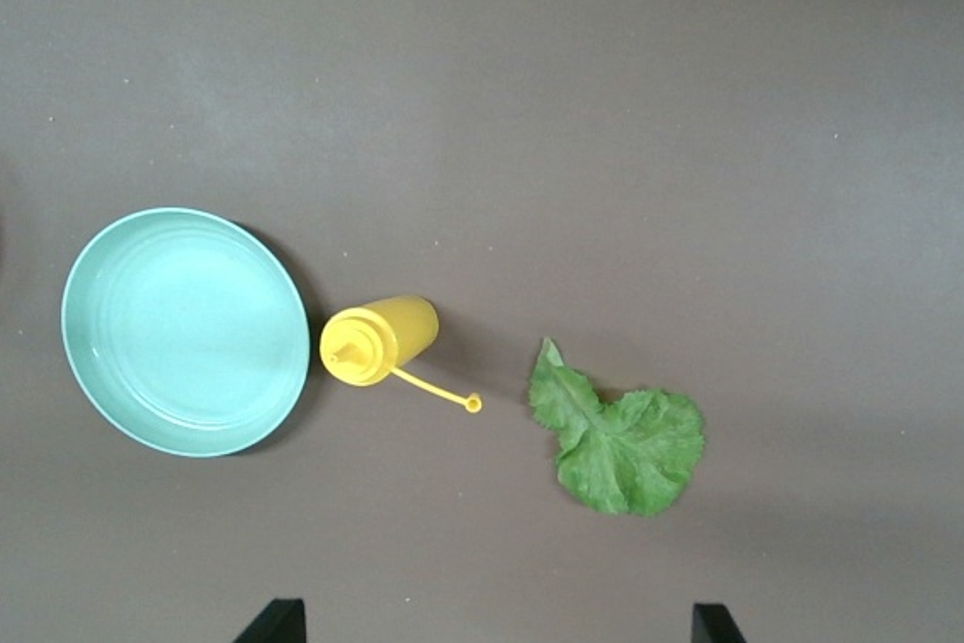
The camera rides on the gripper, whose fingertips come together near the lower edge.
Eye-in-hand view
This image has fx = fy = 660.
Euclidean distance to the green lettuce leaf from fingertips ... 385 millimetres
